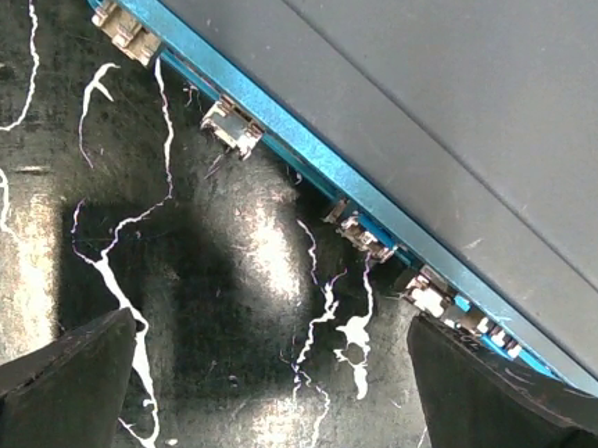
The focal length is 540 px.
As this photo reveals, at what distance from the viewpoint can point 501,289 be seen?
12.3 cm

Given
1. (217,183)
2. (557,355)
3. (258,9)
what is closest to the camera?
(258,9)

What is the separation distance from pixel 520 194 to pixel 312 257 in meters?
0.060

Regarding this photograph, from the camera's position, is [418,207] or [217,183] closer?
[418,207]

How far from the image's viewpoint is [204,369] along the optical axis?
15.5 cm

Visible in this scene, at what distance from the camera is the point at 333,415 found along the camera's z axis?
16.4 centimetres

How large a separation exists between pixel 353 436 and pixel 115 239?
0.094 meters

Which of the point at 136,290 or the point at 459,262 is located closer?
the point at 459,262

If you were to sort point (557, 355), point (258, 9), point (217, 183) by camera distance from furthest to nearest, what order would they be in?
point (217, 183), point (557, 355), point (258, 9)

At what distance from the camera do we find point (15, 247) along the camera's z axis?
0.141 metres

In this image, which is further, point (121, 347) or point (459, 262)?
point (121, 347)

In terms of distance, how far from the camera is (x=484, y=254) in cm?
12.2

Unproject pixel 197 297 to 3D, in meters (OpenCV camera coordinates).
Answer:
(-0.029, 0.021, 0.152)

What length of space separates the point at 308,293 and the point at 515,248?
0.060 m

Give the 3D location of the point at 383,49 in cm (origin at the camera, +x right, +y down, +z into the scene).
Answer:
(1.7, -3.5, 11.3)

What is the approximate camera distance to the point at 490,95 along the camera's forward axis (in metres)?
0.119

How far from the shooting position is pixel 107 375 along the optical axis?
0.128 meters

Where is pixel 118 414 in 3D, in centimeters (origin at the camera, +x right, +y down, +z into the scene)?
(-4.8, 5.0, 13.8)

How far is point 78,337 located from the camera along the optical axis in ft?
0.381

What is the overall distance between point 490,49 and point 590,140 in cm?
3.2

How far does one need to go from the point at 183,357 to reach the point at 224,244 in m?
0.035

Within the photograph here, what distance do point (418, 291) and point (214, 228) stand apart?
0.059 metres

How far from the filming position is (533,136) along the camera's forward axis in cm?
12.2
